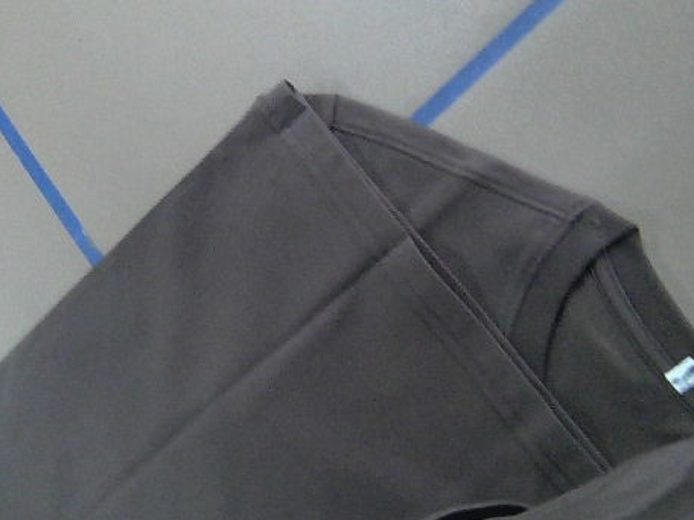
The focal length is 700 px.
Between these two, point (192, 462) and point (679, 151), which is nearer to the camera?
point (679, 151)

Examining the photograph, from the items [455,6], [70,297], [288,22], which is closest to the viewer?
[455,6]

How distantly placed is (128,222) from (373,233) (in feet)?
0.483

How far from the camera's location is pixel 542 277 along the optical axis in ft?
1.067

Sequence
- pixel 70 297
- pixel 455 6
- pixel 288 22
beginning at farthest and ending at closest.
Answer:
pixel 70 297
pixel 288 22
pixel 455 6

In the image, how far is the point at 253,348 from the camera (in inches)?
14.43

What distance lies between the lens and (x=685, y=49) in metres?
0.317

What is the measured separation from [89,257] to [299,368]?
148 mm

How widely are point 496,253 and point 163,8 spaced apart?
0.237 metres

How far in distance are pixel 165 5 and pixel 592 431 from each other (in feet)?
1.051

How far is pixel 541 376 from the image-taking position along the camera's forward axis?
1.051ft

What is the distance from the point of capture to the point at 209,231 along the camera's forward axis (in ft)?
1.253

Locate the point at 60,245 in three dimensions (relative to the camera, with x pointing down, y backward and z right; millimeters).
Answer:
(-9, -414, -172)

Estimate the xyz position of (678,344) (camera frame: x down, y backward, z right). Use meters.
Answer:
(0.036, -0.304, 0.139)

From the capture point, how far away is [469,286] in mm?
334

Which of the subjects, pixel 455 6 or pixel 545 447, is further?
pixel 455 6

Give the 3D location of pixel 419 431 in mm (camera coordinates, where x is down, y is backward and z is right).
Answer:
(82, -335, 34)

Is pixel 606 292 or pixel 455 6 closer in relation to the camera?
pixel 606 292

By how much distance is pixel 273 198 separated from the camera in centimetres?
37.2

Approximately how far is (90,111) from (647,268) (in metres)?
0.315

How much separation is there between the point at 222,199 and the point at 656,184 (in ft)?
0.695

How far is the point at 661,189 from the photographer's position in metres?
0.315

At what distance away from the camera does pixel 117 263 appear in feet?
1.309
